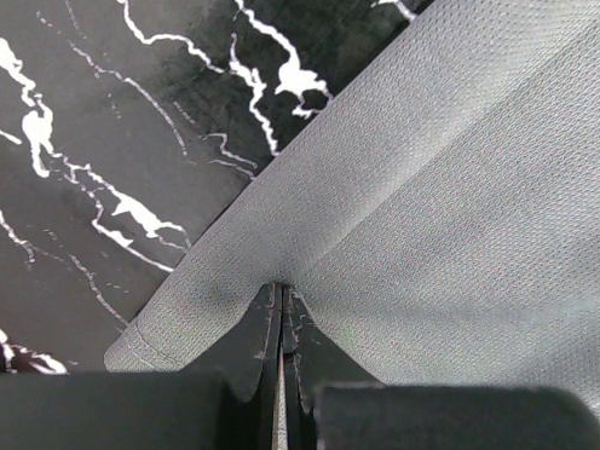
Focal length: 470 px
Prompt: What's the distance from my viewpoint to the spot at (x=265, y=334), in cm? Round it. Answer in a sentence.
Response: The depth of the spot at (x=265, y=334) is 10 centimeters.

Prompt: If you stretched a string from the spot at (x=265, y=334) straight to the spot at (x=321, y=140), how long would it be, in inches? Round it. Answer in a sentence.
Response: In the real scene, the spot at (x=265, y=334) and the spot at (x=321, y=140) are separated by 2 inches, point to point.

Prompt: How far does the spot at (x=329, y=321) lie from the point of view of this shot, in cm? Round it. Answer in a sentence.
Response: Measured from the camera, the spot at (x=329, y=321) is 16 centimeters away.

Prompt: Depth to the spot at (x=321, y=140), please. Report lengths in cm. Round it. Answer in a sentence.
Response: The spot at (x=321, y=140) is at a depth of 13 centimeters.

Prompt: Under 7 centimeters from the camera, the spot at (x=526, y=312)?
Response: No.

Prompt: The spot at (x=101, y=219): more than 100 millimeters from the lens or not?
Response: Yes.

